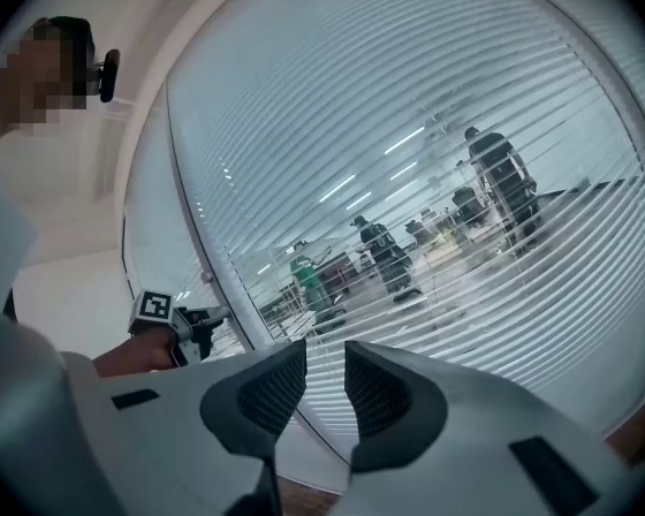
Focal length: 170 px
The picture puts the point at [234, 242] at a depth of 335 mm.
From where the picture was taken, the point at [394, 127] is about 182 mm away.
As the crow flies, the point at [282, 139] to the point at [338, 412] is 526 mm.
From the look of it, the point at [282, 139] is 246 mm from the camera.
Looking through the camera, the point at [402, 128] is about 180 mm away.
The distance between the lens and the point at [332, 138] is 216 mm.
